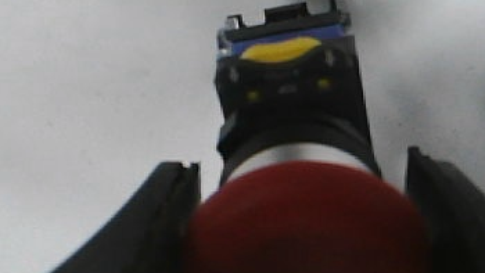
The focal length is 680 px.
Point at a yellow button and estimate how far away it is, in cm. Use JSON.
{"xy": [281, 51], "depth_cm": 13.1}
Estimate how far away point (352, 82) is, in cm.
13.1
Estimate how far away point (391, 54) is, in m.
0.197
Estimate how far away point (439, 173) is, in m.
0.116
